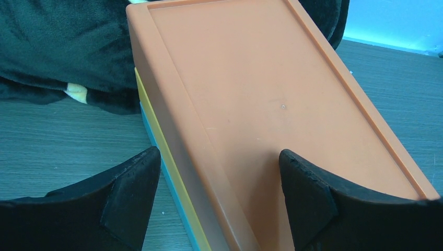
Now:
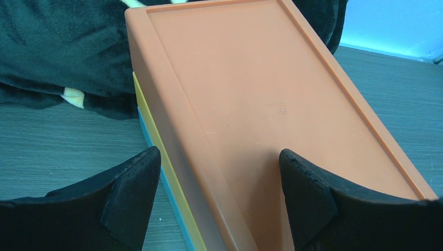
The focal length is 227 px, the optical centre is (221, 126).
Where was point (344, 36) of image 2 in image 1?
[347, 30]
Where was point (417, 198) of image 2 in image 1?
[417, 195]
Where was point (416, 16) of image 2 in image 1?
[421, 9]
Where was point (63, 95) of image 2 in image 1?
[66, 91]
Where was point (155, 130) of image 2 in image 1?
[158, 126]
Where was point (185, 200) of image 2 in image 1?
[187, 194]
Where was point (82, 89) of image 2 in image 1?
[85, 84]
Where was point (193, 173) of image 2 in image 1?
[195, 168]
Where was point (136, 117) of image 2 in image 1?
[139, 112]
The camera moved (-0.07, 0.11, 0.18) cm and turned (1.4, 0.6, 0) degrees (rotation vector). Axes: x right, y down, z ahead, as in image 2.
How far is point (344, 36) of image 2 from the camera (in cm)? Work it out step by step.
In image 1: (347, 30)
Lens distortion: small
Without the rotation = (347, 30) rotated by (-1.4, -0.6, 0) degrees = (343, 37)
Disparity in x = 343 - 344 = -1 px, too small to triangulate
Depth by eye ~ 57.1 cm
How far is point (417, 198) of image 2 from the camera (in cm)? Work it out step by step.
In image 1: (417, 195)
Lens distortion: small
Without the rotation = (417, 195) rotated by (-1.4, -0.6, 0) degrees = (414, 200)
Disparity in x = 414 - 417 = -3 px, too small to triangulate
Depth by eye ~ 16.2 cm
